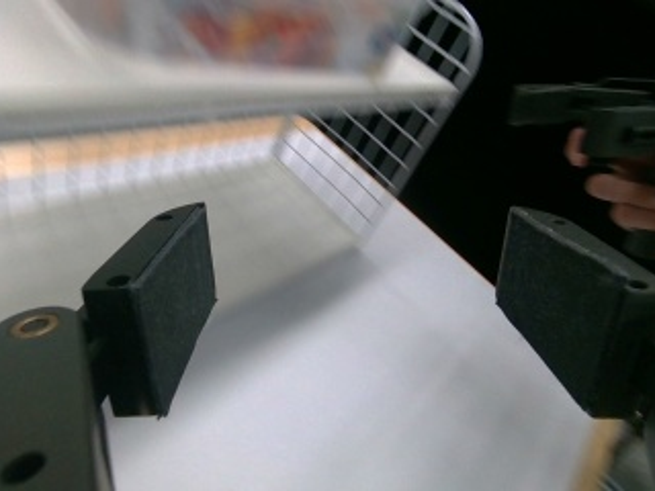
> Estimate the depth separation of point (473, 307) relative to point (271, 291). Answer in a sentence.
In this image, point (473, 307) is behind point (271, 291) by roughly 11.6cm.
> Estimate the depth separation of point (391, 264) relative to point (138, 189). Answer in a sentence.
In this image, point (391, 264) is behind point (138, 189) by roughly 8.8cm.
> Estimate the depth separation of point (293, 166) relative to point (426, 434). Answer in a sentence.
In this image, point (293, 166) is behind point (426, 434) by roughly 20.6cm.
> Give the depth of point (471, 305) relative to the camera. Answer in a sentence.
Measured from the camera, point (471, 305) is 52.3cm away.
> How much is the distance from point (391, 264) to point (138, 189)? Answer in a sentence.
The actual distance between point (391, 264) and point (138, 189) is close to 28.2cm.
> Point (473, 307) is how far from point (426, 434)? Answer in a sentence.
The distance separating point (426, 434) and point (473, 307) is roughly 19.7cm.
